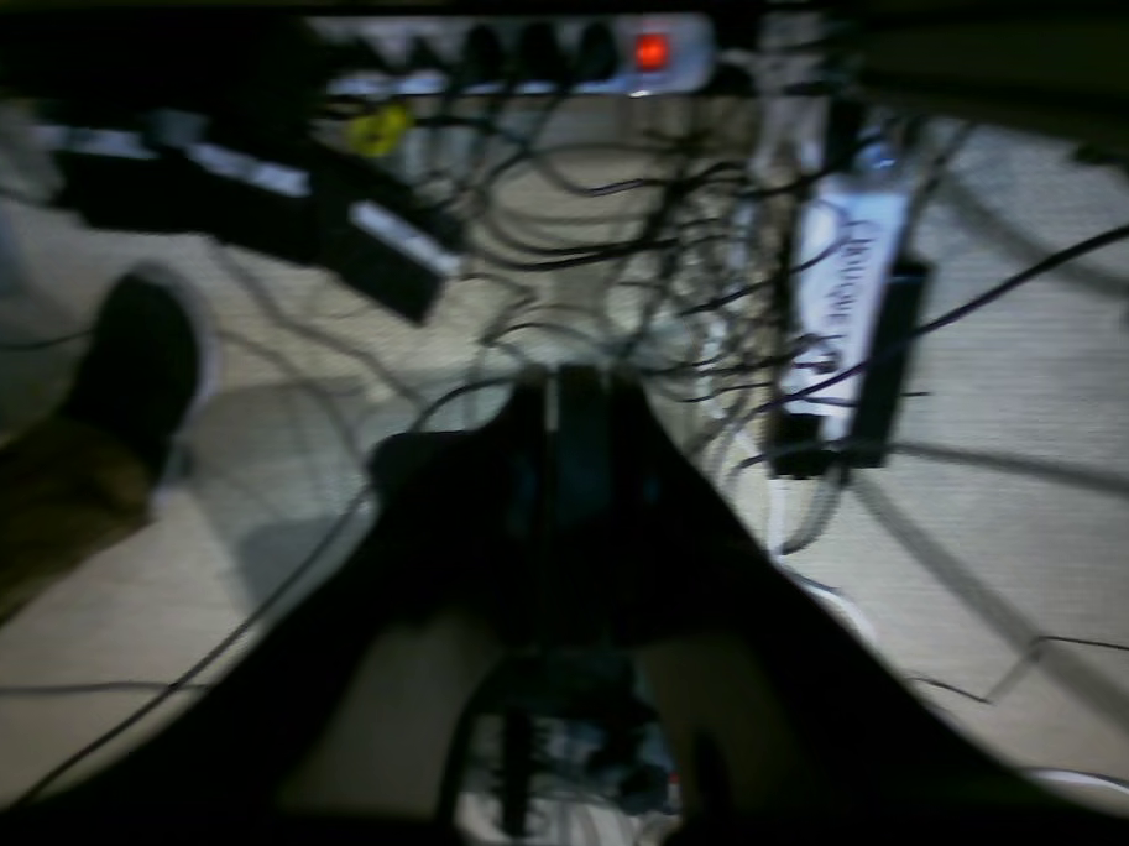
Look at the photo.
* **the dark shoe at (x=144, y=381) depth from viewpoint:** 69.3 cm
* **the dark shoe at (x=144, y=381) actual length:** 17.3 cm
